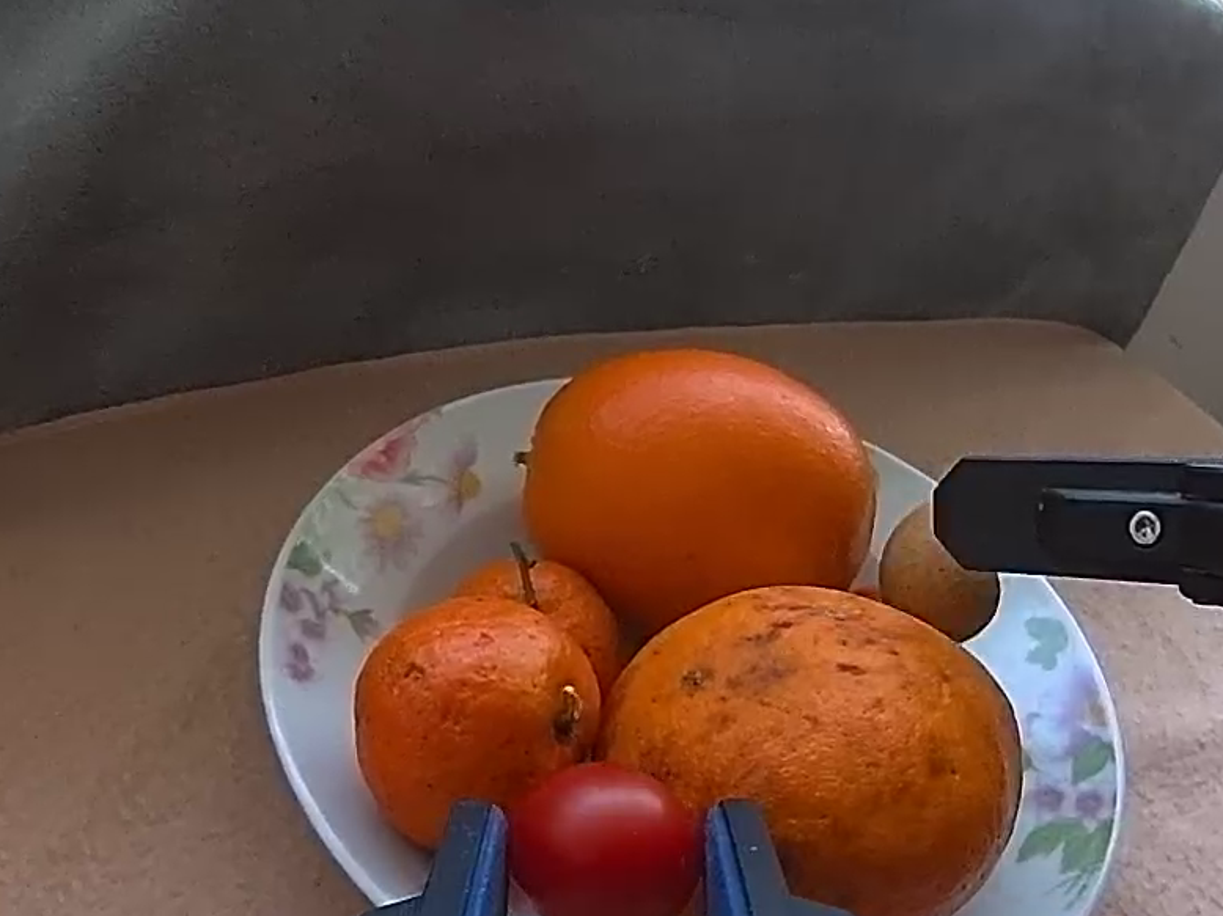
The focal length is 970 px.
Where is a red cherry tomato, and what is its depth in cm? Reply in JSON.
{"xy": [602, 842], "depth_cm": 11.7}
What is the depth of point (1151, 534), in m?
0.12
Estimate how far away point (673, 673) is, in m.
0.15
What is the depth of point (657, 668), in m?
0.15
